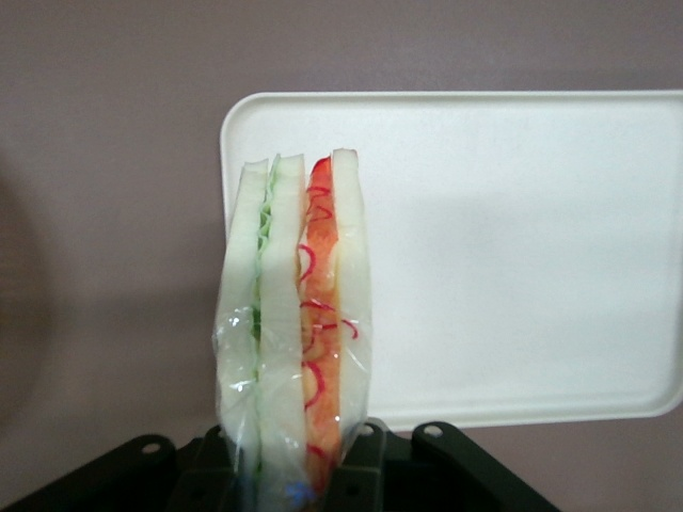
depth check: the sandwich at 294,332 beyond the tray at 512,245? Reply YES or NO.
NO
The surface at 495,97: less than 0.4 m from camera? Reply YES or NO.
YES
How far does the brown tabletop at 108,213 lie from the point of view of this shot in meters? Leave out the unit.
0.318
